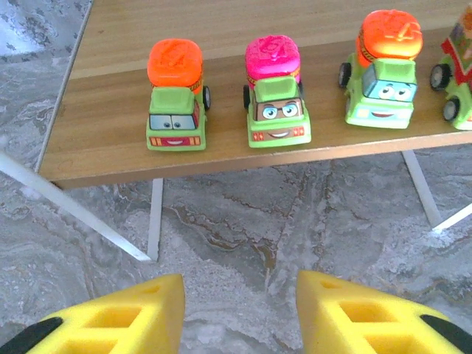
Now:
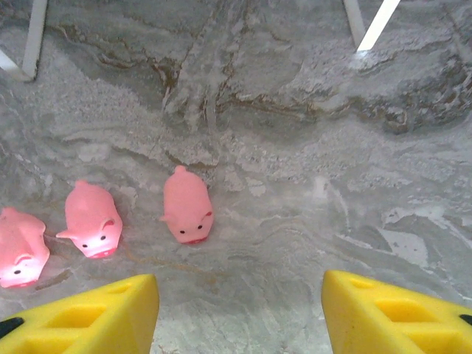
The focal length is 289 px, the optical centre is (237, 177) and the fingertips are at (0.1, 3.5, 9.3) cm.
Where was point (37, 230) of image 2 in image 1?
out of view
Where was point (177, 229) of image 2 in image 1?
out of view
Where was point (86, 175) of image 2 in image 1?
out of view
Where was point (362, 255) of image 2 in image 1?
out of view
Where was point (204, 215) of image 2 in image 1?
out of view
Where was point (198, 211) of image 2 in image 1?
out of view
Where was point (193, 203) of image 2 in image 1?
out of view
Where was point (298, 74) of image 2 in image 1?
[381, 253]
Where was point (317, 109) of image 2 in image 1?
[404, 291]
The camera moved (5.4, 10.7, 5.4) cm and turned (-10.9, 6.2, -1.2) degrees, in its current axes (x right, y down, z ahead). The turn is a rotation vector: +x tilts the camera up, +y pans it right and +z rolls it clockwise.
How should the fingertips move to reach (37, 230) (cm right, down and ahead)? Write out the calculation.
Match in image 1: out of view, so can't triangulate
Depth ≈ 18.3 cm
Right of the camera = (x − centre x) × depth ÷ focal length = (37 − 237) × 18.3 ÷ 289 = -12.7 cm
Down from the camera = (y − centre y) × depth ÷ focal length = (230 − 177) × 18.3 ÷ 289 = 3.4 cm
From the fingertips = (right, down, depth) − fingertips = (-12.7, 3.4, 18.3) − (0.1, 3.5, 9.3) = (-12.8, -0.1, 9.0) cm
Between the fingers? no
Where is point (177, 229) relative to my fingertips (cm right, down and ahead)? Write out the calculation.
Match in image 1: out of view, so can't triangulate
Depth ≈ 17.7 cm
Right of the camera = (x − centre x) × depth ÷ focal length = (177 − 237) × 17.7 ÷ 289 = -3.7 cm
Down from the camera = (y − centre y) × depth ÷ focal length = (229 − 177) × 17.7 ÷ 289 = 3.2 cm
From the fingertips = (right, down, depth) − fingertips = (-3.7, 3.2, 17.7) − (0.1, 3.5, 9.3) = (-3.8, -0.3, 8.4) cm
Between the fingers? no
